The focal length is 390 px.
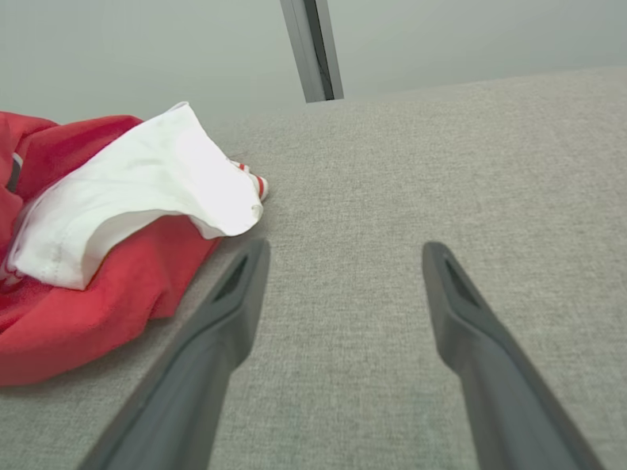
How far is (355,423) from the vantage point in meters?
0.14

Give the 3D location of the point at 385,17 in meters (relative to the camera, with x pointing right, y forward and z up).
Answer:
(0.112, 0.597, 0.343)

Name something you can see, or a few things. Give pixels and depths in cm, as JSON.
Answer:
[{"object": "garment", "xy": [43, 226], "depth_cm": 17.9}]

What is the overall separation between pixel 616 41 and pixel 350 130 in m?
0.54

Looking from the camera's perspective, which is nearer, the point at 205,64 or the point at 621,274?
the point at 621,274

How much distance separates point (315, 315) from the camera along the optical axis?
6.93 inches

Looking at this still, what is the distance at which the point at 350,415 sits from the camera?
14.2 centimetres

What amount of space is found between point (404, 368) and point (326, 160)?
169 millimetres

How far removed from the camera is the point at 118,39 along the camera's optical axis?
680 mm

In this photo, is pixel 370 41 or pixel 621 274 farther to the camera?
pixel 370 41

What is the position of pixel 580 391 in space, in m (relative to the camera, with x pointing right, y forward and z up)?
(0.093, 0.127, -0.055)

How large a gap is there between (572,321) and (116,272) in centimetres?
18.9

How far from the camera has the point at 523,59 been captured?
1.946 feet

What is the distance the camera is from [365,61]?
64.7 centimetres

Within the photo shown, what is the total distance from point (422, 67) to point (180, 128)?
51.3cm

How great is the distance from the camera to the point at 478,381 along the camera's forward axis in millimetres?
72

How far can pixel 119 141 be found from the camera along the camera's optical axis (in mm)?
238

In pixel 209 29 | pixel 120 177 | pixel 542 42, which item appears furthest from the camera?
pixel 209 29
